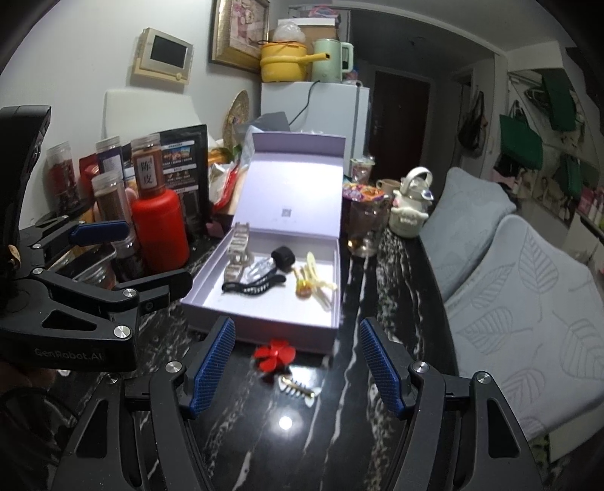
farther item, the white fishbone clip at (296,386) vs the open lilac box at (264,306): open lilac box
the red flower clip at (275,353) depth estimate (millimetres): 277
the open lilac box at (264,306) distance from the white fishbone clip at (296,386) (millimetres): 151
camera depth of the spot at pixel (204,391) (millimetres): 74
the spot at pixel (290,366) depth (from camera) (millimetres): 289
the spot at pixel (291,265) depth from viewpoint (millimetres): 463
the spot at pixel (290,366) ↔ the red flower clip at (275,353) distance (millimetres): 34
